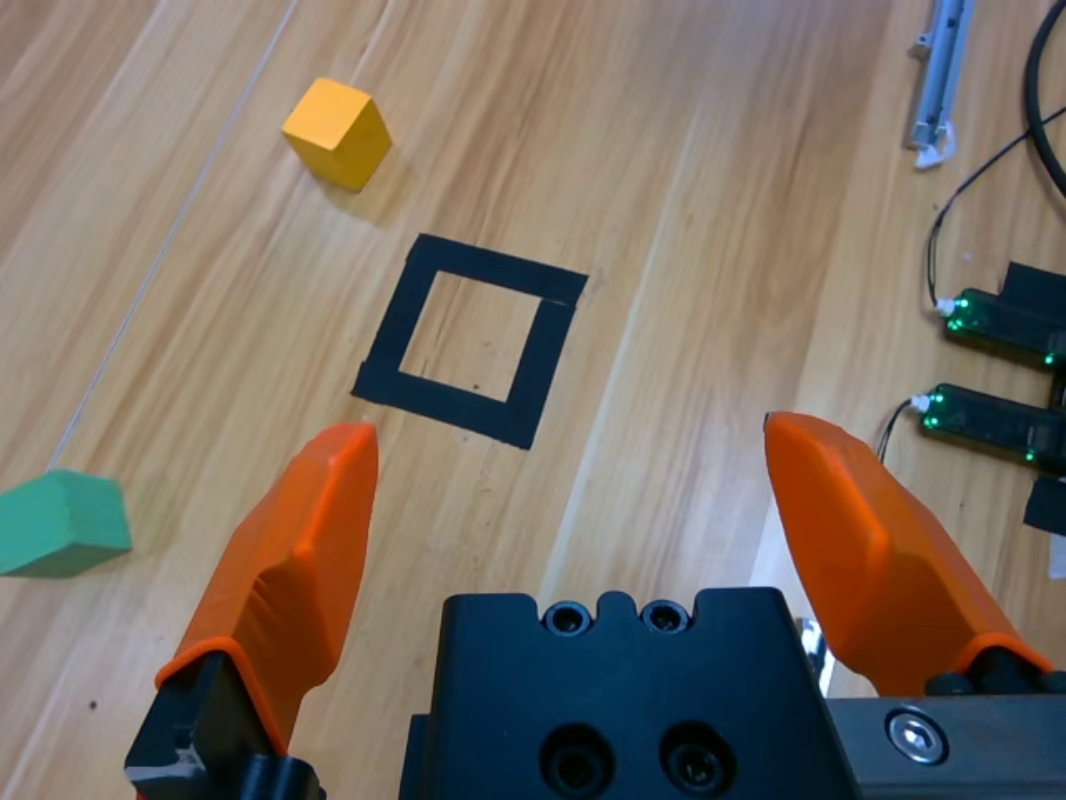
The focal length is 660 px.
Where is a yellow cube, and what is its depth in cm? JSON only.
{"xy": [335, 129], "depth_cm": 35.9}
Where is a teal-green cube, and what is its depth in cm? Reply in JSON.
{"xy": [64, 525], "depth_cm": 31.0}
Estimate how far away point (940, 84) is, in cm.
35.1
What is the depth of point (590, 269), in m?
0.36
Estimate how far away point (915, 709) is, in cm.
7.0
